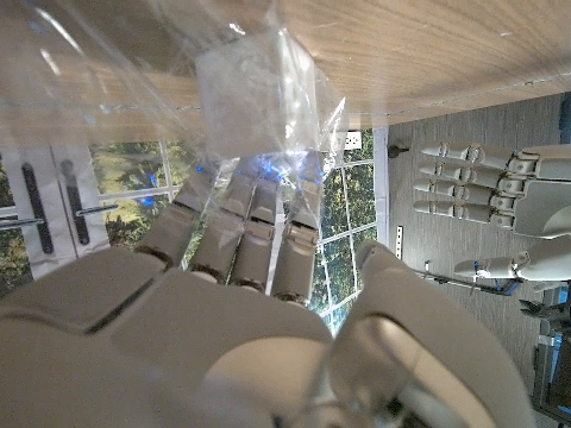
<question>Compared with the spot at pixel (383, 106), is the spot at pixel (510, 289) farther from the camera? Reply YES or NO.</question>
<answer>YES</answer>
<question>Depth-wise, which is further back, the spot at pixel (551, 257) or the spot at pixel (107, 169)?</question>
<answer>spot at pixel (107, 169)</answer>
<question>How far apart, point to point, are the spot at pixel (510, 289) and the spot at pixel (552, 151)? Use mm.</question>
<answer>1713</answer>
